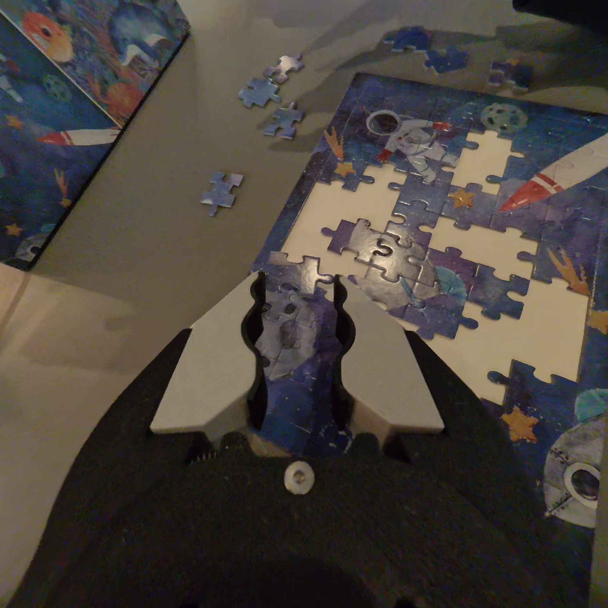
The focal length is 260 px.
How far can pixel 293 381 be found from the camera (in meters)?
0.15

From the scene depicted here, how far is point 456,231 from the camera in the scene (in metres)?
0.17

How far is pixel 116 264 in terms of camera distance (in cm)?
19.2

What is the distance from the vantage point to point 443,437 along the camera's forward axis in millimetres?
62

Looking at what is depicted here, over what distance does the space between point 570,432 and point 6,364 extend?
346 millimetres

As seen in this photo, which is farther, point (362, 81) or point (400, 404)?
point (362, 81)

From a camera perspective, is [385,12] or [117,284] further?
[385,12]

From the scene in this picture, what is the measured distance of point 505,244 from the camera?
0.546 feet

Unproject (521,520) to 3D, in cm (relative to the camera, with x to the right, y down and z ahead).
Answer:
(4.1, 4.1, 4.8)

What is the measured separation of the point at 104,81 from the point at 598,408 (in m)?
0.42

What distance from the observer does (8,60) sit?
6.79 inches

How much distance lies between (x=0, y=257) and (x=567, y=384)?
1.214 feet

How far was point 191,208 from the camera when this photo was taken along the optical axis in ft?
0.66

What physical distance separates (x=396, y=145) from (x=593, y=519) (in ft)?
0.81

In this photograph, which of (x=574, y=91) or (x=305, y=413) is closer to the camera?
(x=305, y=413)

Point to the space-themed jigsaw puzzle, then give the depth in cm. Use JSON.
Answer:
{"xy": [332, 210], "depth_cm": 18.8}

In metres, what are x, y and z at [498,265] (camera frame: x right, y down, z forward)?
(0.124, -0.024, 0.163)

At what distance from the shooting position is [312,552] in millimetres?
41
